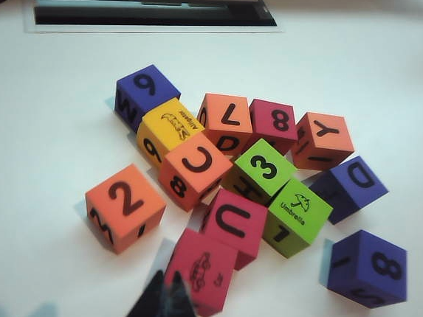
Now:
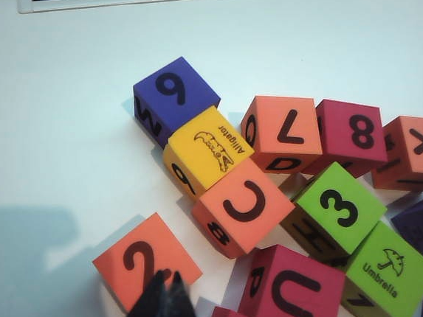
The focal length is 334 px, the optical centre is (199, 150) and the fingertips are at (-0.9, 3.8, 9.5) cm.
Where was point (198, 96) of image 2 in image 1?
[164, 90]
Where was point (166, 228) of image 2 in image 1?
[140, 173]
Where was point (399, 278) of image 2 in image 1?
[306, 213]
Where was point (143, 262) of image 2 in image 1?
[123, 195]
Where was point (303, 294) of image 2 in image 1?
[238, 219]
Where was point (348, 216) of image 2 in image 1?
[270, 172]
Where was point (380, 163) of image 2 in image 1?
[293, 142]
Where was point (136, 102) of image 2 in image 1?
[117, 96]
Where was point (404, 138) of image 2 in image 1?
[310, 126]
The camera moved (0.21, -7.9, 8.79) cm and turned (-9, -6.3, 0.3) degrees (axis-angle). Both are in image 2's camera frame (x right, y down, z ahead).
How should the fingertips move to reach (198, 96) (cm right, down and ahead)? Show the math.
Match in image 1: (164, 90)
Lens distortion: small
With the camera's turn undone = (164, 90) rotated by (9, 6.3, -0.3) degrees = (200, 34)
Parallax in y = 34 − 96 = -62 px
Pixels from centre = 34 − 150 = -116 px
Depth = (focal length × move down − pixels from centre × move ahead) / parallax = (334 × (-7.9) − (-116) × 8.79) / (-62) = (-2638.6 − (-1019.64)) / (-62) = -1618.96 / (-62) = 26.1 cm
Right of the camera = (x − centre x) × depth / focal length = (198 − 199) × 26.1 / 334 = -0.1 cm
Down from the camera = (y − centre y) × depth / focal length = (96 − 150) × 26.1 / 334 = -4.2 cm
Offset = (right, down, depth) − fingertips = (-0.1, -4.2, 26.1) − (-0.9, 3.8, 9.5) = (0.8, -8.0, 16.6) cm
Between the fingers? no
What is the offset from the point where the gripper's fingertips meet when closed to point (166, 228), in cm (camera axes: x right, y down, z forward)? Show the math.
Match in image 1: (140, 173)
Lens distortion: small
With the camera's turn undone = (140, 173) rotated by (9, 6.3, -0.3) degrees = (177, 121)
Parallax in y = 121 − 228 = -107 px
Pixels from centre = 121 − 150 = -29 px
Depth = (focal length × move down − pixels from centre × move ahead) / parallax = (334 × (-7.9) − (-29) × 8.79) / (-107) = (-2638.6 − (-254.91)) / (-107) = -2383.69 / (-107) = 22.3 cm
Right of the camera = (x − centre x) × depth / focal length = (166 − 199) × 22.3 / 334 = -2.2 cm
Down from the camera = (y − centre y) × depth / focal length = (228 − 150) × 22.3 / 334 = 5.2 cm
Offset = (right, down, depth) − fingertips = (-2.2, 5.2, 22.3) − (-0.9, 3.8, 9.5) = (-1.3, 1.4, 12.8) cm
Between the fingers? no
